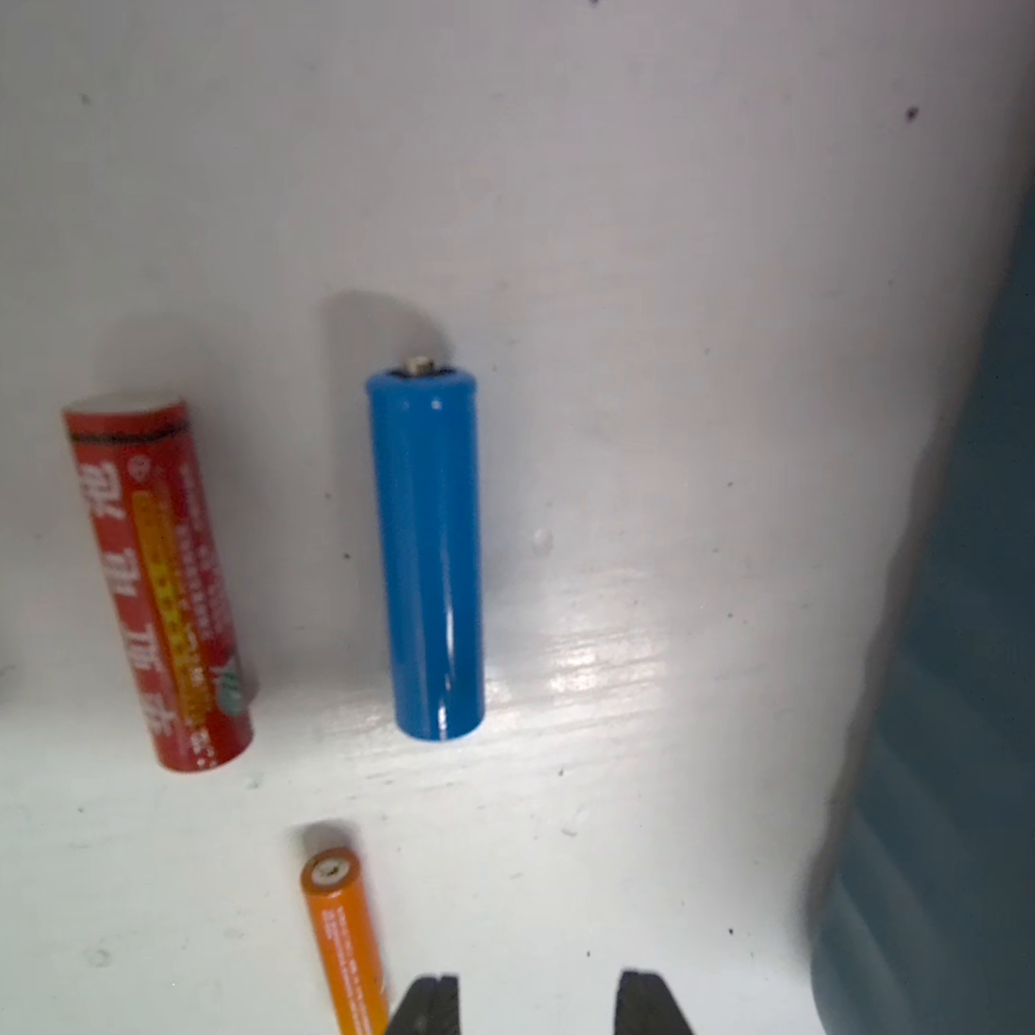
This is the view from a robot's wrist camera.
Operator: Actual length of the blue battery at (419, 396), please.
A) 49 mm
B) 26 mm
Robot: A)
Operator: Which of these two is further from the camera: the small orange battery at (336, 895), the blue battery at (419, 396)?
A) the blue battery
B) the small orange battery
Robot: B)
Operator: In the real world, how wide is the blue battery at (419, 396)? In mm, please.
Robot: 13 mm
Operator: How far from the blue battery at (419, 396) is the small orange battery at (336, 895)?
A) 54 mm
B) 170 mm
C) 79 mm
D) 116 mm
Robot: C)
